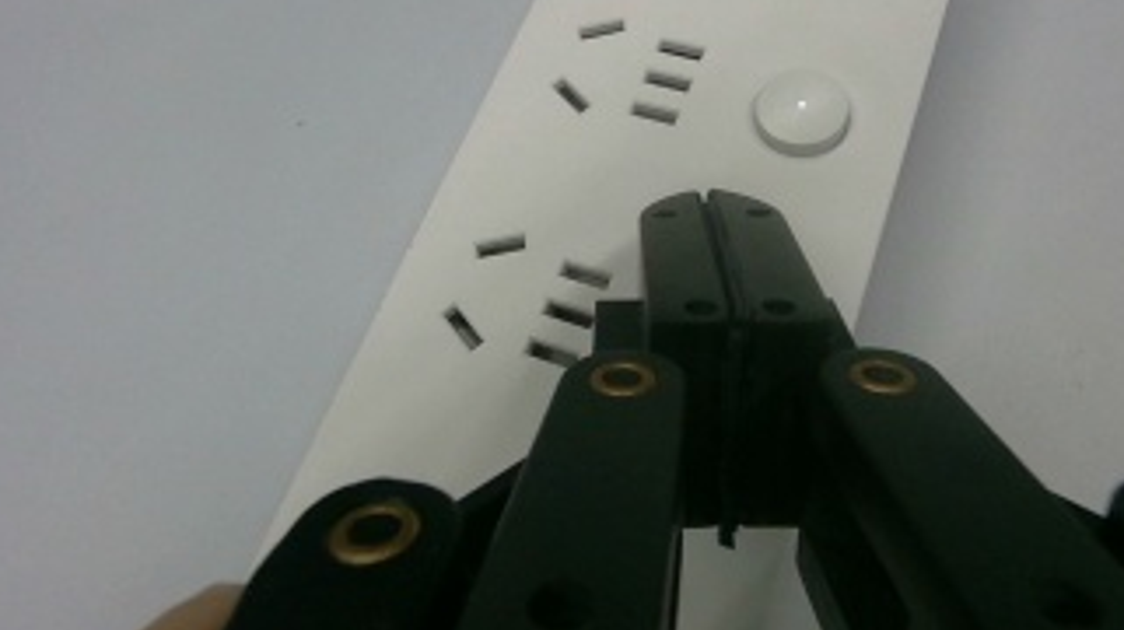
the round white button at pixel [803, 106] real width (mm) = 14
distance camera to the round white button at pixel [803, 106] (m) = 0.12
